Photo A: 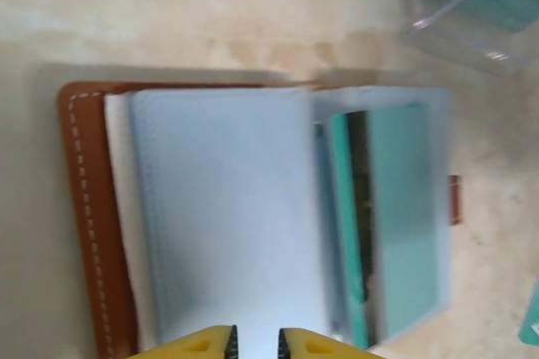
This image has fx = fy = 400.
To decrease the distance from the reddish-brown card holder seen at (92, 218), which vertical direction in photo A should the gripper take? Up.
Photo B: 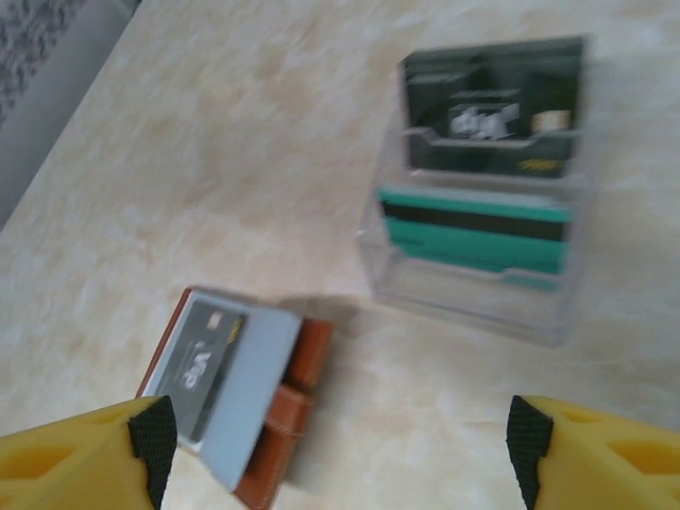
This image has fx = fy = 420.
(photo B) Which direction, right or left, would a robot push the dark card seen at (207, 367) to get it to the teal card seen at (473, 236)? Right.
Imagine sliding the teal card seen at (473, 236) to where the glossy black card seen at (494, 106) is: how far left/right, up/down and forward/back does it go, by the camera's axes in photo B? Right by 1.1 cm, up by 6.4 cm, back by 0.1 cm.
